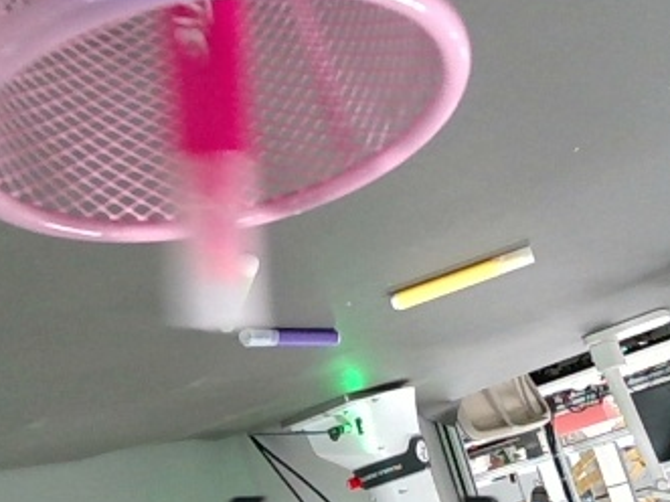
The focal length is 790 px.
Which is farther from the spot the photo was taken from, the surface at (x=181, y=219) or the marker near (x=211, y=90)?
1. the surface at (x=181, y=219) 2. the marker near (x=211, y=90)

1

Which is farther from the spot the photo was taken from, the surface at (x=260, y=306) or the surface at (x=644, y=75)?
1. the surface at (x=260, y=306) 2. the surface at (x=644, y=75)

1

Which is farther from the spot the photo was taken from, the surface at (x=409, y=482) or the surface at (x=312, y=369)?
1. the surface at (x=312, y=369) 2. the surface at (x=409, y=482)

2

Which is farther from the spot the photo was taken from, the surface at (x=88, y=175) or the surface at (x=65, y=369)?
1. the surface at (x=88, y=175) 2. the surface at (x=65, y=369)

2

